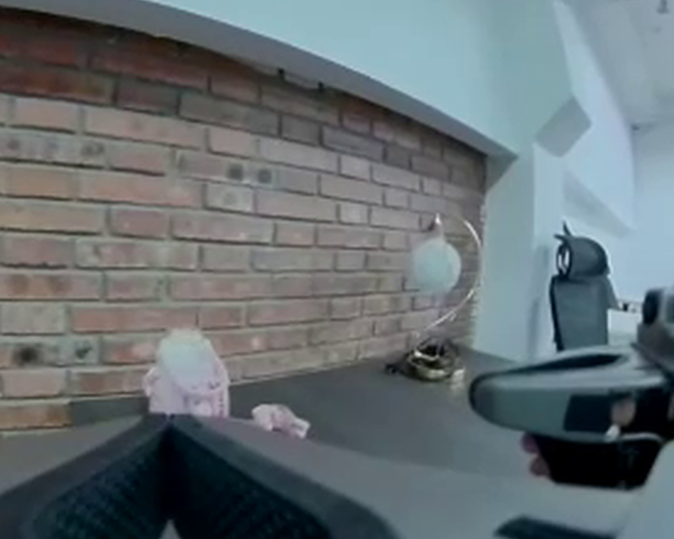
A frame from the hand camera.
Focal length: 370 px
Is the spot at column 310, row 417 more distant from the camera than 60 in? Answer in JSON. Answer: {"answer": false}
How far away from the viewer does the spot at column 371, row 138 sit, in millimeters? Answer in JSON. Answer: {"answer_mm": 982}
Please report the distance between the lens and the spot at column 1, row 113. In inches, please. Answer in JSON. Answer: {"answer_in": 14.4}
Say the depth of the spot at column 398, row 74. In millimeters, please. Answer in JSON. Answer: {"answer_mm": 832}
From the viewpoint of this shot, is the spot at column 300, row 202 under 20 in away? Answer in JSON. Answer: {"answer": false}
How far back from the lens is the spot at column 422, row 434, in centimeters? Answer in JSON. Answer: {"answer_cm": 67.1}
